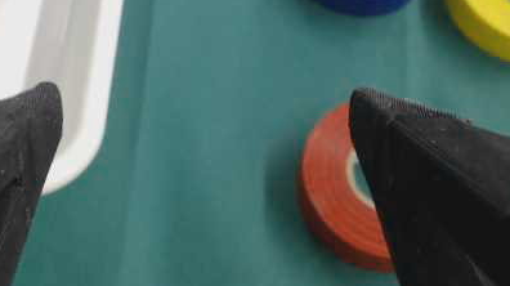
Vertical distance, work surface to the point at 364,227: 1.8 centimetres
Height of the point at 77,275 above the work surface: 0.0 centimetres
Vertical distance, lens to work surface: 32.4 centimetres
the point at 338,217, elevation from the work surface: 1.7 centimetres
